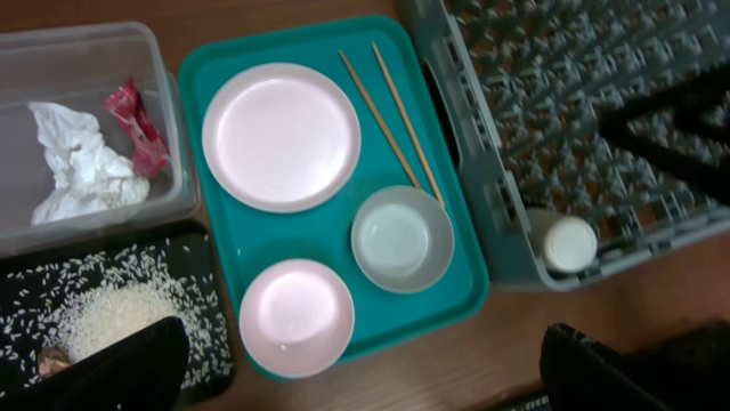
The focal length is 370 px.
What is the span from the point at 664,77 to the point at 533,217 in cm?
31.3

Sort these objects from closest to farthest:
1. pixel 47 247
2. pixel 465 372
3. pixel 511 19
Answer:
1. pixel 47 247
2. pixel 465 372
3. pixel 511 19

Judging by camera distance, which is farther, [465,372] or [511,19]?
[511,19]

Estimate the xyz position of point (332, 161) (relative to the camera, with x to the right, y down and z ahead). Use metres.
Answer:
(-0.041, -0.056, 0.460)

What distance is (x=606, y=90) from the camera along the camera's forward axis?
20.15 inches

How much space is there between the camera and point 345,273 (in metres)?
0.447

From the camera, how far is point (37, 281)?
0.395 m

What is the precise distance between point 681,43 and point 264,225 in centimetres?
61.8

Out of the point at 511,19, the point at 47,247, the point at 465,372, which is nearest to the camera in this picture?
the point at 47,247

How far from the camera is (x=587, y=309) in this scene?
1.600 feet

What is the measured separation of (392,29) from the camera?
496mm

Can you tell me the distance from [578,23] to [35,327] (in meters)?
0.756

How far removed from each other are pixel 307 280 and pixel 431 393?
20.2 cm

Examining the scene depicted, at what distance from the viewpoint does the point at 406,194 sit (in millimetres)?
440

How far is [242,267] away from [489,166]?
12.05 inches

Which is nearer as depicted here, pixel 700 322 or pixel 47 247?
pixel 47 247

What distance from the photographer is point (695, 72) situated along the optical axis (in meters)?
0.527

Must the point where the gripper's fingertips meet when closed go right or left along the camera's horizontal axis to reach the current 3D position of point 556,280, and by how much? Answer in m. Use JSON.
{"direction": "right", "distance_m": 0.202}

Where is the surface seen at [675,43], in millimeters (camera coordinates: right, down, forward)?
(431, -227, 511)

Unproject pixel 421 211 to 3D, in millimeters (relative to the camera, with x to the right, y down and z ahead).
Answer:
(68, 6, 456)

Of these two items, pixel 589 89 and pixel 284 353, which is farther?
pixel 589 89

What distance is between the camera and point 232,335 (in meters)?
0.415

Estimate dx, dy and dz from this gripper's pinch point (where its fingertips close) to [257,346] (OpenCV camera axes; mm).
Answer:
(-114, 114, 295)

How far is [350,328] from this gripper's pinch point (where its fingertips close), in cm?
31.3

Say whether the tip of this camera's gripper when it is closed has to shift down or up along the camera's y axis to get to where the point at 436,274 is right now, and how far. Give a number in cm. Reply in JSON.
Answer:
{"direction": "down", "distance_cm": 4.4}

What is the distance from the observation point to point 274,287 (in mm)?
421

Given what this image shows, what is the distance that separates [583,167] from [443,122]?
0.205 m
